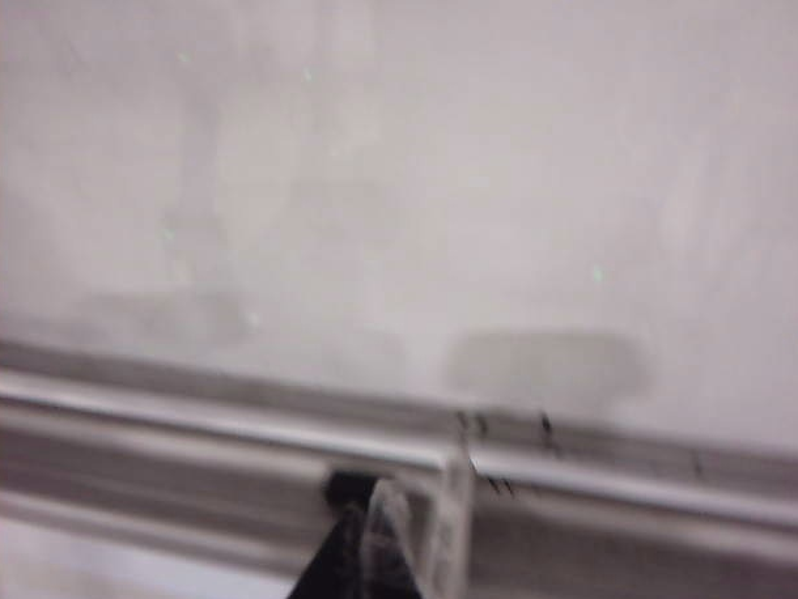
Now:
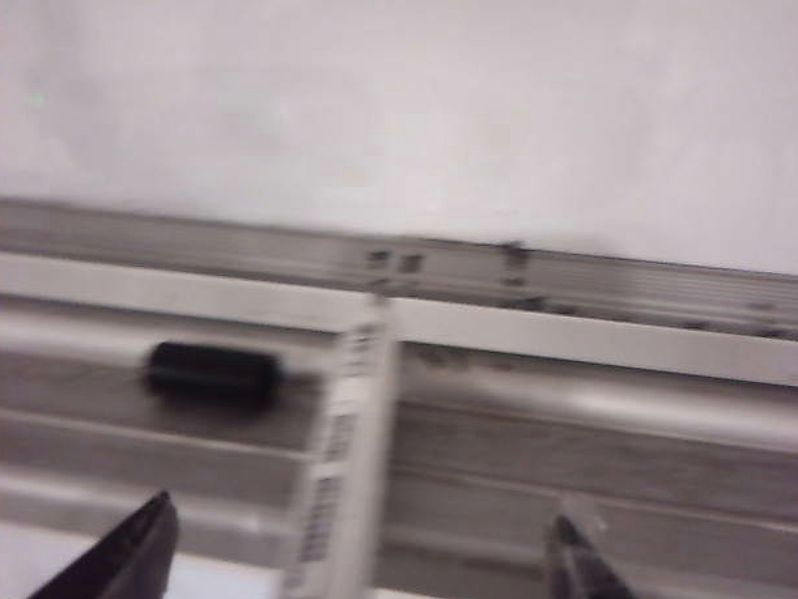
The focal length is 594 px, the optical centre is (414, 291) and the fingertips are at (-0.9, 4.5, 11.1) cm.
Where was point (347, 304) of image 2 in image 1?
[441, 443]
